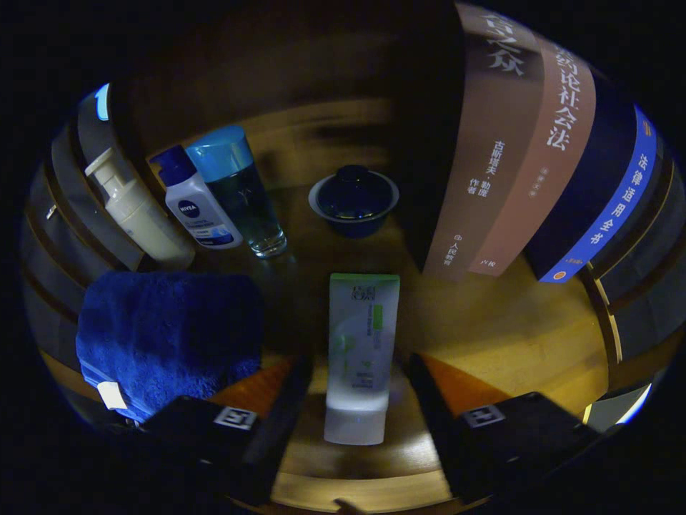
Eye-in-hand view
So how far away from us is the dark blue lidded bowl at pixel (x=354, y=200) in this picture?
[a] 8.9 centimetres
[b] 4.5 centimetres
[c] 17.4 centimetres
c
If you measured straight from the dark blue lidded bowl at pixel (x=354, y=200) to the surface at (x=449, y=208) with a ruler, what would you get?
[a] 25.2 centimetres
[b] 14.1 centimetres
[c] 7.9 centimetres
[d] 44.9 centimetres
c
how far away is the white tube at pixel (x=360, y=357) from the camera in this shot
[a] 13.7 centimetres
[b] 21.7 centimetres
a
